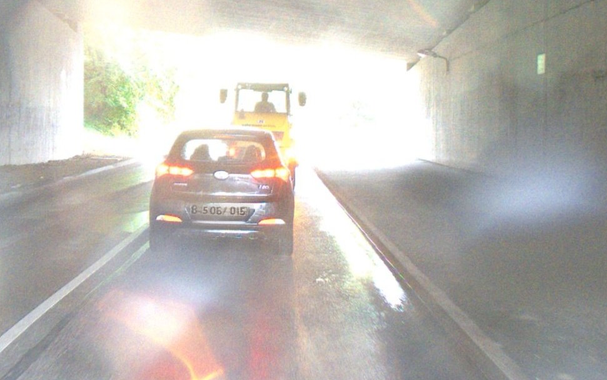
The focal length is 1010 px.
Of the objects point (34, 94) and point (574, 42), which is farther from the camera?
point (34, 94)

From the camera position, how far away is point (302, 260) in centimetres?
1136

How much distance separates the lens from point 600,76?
20.1 metres

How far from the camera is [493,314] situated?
25.7 feet

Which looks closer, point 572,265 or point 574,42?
point 572,265

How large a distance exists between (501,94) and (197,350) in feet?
63.7

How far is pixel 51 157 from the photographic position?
33.9 m

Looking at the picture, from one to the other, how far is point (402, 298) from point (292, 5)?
1014 inches

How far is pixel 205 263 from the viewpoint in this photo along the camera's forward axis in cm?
1120

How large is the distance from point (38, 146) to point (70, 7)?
19.1 feet

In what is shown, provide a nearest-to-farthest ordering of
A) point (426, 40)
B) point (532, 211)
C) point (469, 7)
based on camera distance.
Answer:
1. point (532, 211)
2. point (469, 7)
3. point (426, 40)

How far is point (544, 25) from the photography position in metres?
24.1

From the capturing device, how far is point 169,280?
1028cm

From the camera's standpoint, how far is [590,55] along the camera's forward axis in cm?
2069

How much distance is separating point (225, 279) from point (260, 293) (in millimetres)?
1059

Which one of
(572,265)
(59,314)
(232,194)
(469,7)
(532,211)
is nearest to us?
(59,314)

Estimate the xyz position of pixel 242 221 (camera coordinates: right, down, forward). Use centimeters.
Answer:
(-67, 33, 1120)

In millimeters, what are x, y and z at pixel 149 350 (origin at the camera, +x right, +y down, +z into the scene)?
(-1690, 1660, 11063)

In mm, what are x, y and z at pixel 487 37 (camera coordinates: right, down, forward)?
(5525, -4367, 30419)

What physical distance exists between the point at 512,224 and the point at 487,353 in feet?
28.7

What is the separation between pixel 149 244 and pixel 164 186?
2.09 ft

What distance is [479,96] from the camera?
104 ft

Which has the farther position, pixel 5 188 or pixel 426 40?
pixel 426 40
